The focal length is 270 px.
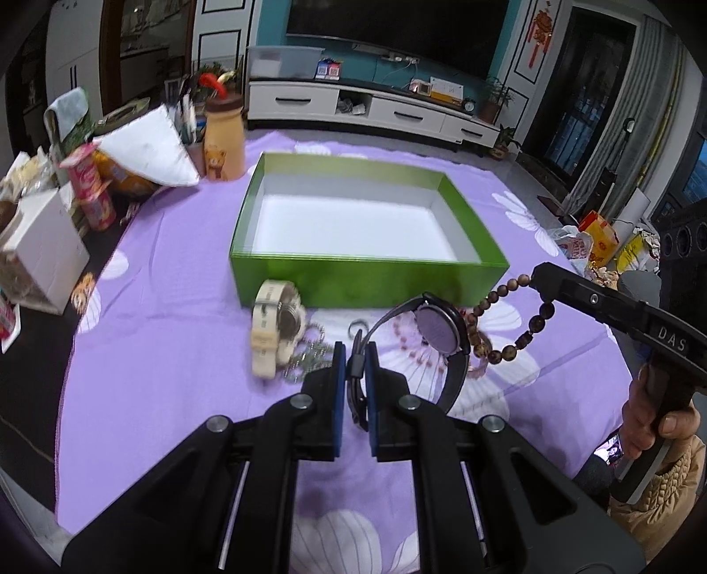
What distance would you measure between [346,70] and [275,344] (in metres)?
2.200

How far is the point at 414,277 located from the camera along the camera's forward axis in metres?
0.248

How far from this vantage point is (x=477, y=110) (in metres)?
1.940

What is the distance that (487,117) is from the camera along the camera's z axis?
193.5 centimetres

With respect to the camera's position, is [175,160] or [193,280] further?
[175,160]

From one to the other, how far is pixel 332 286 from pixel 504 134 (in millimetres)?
2783

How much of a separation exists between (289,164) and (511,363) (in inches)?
15.12

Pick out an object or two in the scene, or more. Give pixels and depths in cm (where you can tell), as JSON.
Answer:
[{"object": "wooden bead bracelet", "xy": [507, 318]}, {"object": "black watch", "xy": [437, 326], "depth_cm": 13.1}, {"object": "green box", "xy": [366, 269], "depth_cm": 23.2}, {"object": "cream watch", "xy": [276, 324], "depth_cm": 19.0}]

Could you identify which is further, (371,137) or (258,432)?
(371,137)

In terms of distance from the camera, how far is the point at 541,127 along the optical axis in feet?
6.847

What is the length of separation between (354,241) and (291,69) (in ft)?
5.617

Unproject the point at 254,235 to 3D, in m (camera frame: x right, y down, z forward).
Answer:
(-0.122, -0.055, 0.316)

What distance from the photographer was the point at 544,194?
2.016 metres

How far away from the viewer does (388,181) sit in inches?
15.33

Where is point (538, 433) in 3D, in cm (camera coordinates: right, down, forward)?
(20.3, 16.8, 20.9)

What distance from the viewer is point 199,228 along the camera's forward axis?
31.1cm

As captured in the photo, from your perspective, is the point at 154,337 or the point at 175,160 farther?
the point at 175,160

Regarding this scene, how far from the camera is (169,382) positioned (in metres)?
0.187
